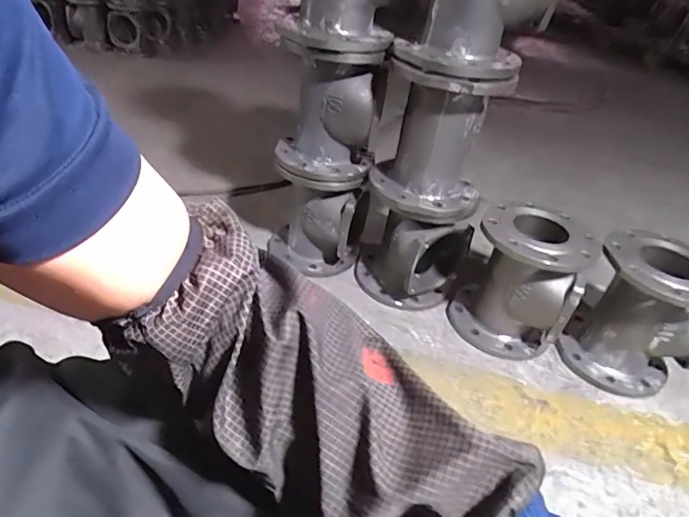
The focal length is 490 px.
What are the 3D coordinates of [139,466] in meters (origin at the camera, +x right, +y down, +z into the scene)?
(-0.123, 0.125, 0.284)

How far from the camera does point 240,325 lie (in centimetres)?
24.5

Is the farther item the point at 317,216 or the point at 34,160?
the point at 317,216

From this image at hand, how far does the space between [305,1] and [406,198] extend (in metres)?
0.392

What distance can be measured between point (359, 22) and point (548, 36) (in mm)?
1536

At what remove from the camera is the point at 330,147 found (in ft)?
3.131

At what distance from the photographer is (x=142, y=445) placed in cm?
28.2

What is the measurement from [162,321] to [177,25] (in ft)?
7.719

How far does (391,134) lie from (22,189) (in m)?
1.369

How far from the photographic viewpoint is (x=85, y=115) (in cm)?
18.7

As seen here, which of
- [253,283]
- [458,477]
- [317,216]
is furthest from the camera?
[317,216]

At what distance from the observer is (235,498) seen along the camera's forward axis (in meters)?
0.278

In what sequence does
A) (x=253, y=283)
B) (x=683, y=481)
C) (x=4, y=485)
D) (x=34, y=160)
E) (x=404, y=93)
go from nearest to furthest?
(x=34, y=160) → (x=253, y=283) → (x=4, y=485) → (x=683, y=481) → (x=404, y=93)

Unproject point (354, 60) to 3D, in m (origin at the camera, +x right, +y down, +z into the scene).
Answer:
(0.016, -0.322, 0.791)

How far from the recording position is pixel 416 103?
2.895 feet

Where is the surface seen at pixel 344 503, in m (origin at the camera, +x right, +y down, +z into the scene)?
(0.000, 0.118, 0.234)

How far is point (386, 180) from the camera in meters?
0.946

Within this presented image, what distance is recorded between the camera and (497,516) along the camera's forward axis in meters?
0.212

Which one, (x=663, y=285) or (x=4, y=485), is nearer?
(x=4, y=485)

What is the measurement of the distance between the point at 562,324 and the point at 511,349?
0.371 ft

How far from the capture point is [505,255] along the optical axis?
0.867m

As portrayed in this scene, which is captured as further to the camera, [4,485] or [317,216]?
[317,216]

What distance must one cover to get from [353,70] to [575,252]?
487 millimetres
